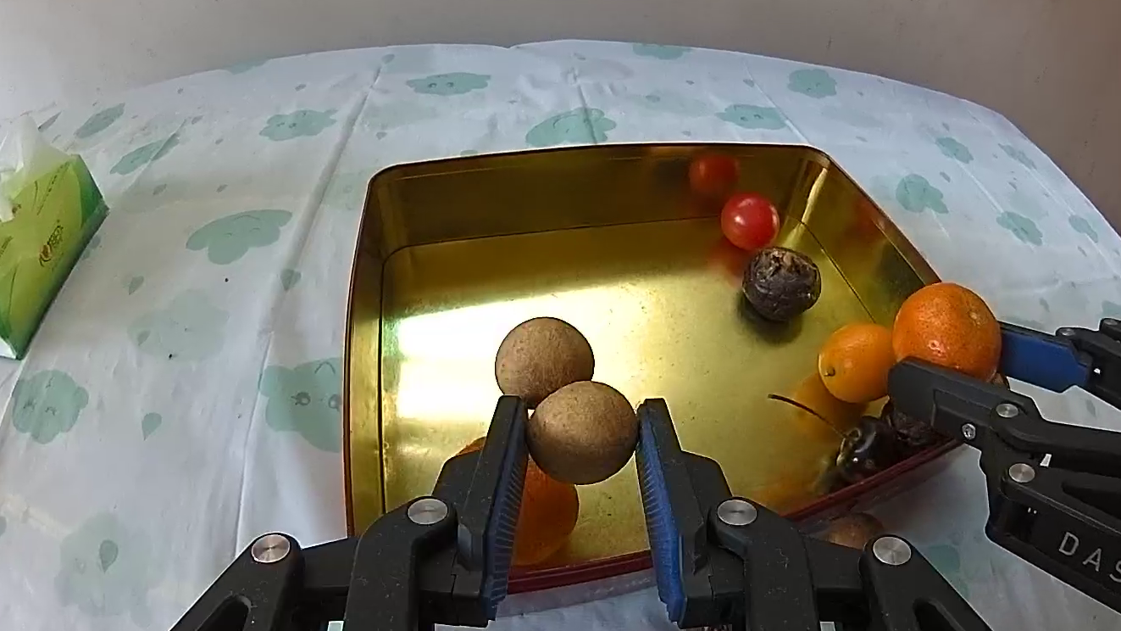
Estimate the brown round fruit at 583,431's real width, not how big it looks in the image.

1.0 inches.

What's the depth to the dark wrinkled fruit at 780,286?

8.8 inches.

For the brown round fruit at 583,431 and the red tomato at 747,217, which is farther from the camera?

The red tomato.

